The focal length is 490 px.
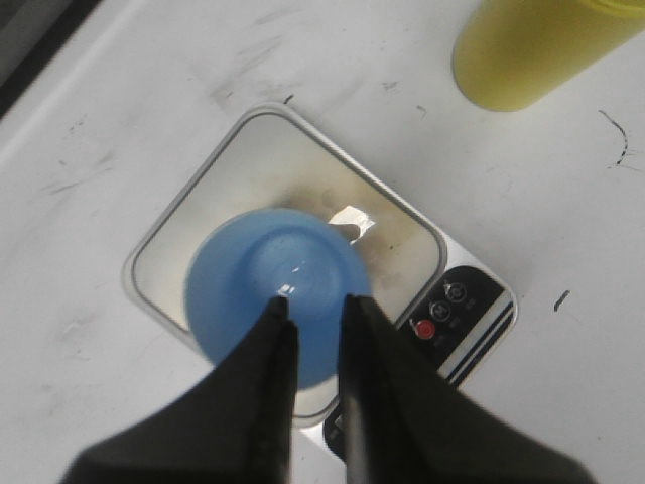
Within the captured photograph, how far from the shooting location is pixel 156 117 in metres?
0.315

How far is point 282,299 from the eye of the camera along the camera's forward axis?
0.130 meters

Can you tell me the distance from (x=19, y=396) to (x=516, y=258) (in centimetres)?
32.0

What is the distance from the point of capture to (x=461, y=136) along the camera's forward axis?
30.8 centimetres

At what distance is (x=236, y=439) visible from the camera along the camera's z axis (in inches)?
2.46

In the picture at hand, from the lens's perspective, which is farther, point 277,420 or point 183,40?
point 183,40

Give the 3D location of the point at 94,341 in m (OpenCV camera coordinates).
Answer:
(-0.143, 0.076, 0.311)

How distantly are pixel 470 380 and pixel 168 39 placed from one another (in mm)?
283

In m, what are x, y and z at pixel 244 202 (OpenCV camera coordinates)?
(-0.044, -0.010, 0.276)

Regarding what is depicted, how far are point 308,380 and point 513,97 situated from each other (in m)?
0.187

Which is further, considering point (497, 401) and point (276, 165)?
point (497, 401)

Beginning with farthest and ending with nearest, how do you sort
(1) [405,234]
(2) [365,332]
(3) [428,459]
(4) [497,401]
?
1. (4) [497,401]
2. (1) [405,234]
3. (2) [365,332]
4. (3) [428,459]

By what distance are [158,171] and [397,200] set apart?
0.497 feet

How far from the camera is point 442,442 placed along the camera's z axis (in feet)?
0.209

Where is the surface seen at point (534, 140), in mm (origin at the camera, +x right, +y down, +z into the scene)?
(130, -49, 306)

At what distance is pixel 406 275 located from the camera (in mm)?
273

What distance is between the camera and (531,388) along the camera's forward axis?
29.7cm

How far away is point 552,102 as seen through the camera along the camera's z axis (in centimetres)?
30.6

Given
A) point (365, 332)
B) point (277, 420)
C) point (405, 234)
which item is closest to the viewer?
point (277, 420)

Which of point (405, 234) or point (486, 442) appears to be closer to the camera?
point (486, 442)

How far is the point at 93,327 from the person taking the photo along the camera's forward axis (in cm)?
31.2

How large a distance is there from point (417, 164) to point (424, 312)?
0.092 meters
